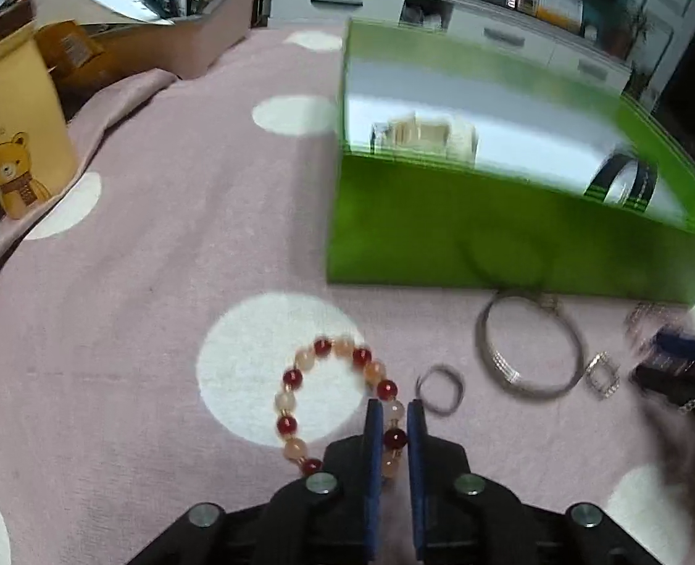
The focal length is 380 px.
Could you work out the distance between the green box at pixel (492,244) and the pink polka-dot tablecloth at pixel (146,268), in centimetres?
About 16.5 centimetres
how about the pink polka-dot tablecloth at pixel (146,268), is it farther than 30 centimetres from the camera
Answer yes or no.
No
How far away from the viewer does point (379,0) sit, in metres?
About 1.379 metres
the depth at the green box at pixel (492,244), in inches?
About 6.1 inches
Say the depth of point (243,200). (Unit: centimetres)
About 20.8 centimetres
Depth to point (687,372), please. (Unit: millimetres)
About 129 millimetres
